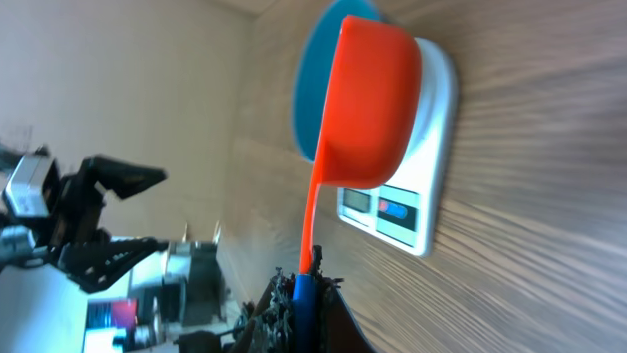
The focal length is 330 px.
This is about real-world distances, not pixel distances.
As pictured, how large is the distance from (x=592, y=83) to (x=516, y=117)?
51mm

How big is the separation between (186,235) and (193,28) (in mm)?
665

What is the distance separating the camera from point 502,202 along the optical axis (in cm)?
26.1

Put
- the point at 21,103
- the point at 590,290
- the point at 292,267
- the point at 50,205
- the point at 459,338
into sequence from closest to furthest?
the point at 590,290
the point at 459,338
the point at 50,205
the point at 292,267
the point at 21,103

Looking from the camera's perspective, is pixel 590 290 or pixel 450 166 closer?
pixel 590 290

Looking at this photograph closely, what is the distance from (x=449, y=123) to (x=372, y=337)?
0.26 m

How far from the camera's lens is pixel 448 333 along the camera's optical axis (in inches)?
11.42

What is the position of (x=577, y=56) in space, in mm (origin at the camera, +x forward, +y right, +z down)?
(225, 185, -84)

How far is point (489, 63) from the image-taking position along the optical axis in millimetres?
284

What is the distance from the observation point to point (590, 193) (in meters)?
0.21

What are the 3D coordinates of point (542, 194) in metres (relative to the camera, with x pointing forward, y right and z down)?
(0.235, 0.167, 0.013)

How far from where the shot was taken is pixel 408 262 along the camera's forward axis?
342 mm

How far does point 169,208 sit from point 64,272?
802 mm

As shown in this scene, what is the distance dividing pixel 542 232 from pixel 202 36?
3.354 ft

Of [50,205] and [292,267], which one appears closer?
[50,205]

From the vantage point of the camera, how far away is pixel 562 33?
0.23 m

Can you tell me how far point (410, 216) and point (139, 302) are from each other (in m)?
3.52

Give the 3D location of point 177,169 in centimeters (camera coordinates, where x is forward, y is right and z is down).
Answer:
(104.2, -43.8, -2.3)

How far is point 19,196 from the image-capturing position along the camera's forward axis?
0.914 feet

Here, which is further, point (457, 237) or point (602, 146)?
point (457, 237)

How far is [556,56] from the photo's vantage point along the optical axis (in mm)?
237

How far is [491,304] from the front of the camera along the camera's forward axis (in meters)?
0.26

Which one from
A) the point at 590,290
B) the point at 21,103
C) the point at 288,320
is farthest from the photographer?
the point at 21,103
